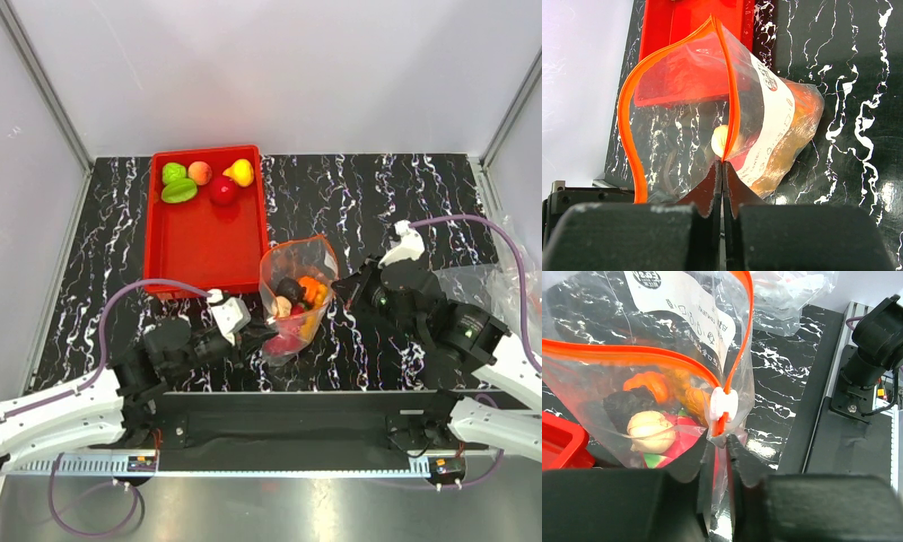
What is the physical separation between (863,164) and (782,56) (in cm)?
23.0

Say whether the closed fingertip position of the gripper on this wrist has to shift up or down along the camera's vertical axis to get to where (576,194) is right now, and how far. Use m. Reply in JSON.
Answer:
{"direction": "down", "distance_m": 0.039}

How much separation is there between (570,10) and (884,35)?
779 mm

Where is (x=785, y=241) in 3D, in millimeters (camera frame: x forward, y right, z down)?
(31, 8, 14)

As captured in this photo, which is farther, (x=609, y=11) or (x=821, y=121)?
(x=609, y=11)

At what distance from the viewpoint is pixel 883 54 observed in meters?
0.316

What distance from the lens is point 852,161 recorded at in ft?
1.055

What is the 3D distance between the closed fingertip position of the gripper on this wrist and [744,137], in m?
0.026

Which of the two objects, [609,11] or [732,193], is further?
[609,11]

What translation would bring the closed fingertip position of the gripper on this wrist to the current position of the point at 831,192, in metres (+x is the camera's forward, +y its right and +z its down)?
(0.183, 0.164, 0.064)

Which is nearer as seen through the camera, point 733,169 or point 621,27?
point 733,169

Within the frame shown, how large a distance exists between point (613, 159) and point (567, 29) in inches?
15.76

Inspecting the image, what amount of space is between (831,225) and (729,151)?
4.44 inches

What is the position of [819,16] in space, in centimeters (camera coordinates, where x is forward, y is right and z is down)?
(37.5, 16.3, -20.9)

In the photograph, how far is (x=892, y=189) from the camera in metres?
0.291

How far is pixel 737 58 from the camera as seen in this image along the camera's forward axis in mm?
147

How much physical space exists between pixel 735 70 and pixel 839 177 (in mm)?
271

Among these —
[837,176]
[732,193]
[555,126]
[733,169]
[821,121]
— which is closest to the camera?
[732,193]

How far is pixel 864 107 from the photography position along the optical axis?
32.1 centimetres

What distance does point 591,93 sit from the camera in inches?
27.51

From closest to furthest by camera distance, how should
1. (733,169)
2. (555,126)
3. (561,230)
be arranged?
1. (561,230)
2. (733,169)
3. (555,126)

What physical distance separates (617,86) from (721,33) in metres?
0.724

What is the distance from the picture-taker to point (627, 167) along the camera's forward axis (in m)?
0.643

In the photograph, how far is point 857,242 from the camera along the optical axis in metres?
0.030

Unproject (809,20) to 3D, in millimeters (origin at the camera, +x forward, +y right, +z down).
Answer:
(384, 149, -207)

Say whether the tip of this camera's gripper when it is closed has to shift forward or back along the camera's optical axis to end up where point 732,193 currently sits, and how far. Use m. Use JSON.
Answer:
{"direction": "back", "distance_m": 0.059}

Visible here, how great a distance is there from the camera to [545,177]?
0.633 metres
